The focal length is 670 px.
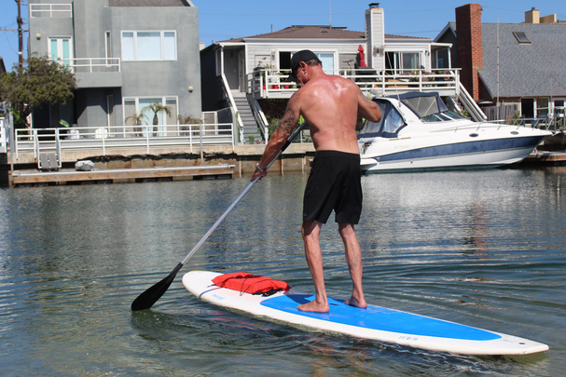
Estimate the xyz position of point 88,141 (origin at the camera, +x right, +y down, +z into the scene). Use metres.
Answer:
(-8.27, -1.98, 28.15)

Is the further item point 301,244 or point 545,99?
point 545,99

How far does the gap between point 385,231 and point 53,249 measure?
4833 millimetres

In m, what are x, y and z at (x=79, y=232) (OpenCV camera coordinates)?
(-3.42, 0.74, 11.19)

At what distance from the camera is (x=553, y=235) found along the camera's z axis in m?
9.04

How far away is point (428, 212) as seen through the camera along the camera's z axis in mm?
12338

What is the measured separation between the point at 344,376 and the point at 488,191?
13390 mm

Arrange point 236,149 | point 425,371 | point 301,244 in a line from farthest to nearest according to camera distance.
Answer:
point 236,149, point 301,244, point 425,371

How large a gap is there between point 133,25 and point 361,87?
11.4 meters

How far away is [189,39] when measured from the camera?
31.9 meters

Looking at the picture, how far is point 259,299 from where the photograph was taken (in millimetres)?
5626

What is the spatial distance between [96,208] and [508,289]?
36.8 ft

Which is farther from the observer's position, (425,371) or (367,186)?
(367,186)

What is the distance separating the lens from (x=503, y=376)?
4.02 m

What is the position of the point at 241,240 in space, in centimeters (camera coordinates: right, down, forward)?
(-60, 76, 968)

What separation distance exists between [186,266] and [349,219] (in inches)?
130

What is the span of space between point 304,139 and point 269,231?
65.0 ft

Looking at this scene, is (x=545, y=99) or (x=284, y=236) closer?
(x=284, y=236)

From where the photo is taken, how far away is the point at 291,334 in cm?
498

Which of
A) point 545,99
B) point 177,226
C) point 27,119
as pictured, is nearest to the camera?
point 177,226

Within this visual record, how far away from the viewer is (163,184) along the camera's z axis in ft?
74.1

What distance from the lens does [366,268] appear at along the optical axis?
7145 millimetres

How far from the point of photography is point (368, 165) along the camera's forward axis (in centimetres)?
2453
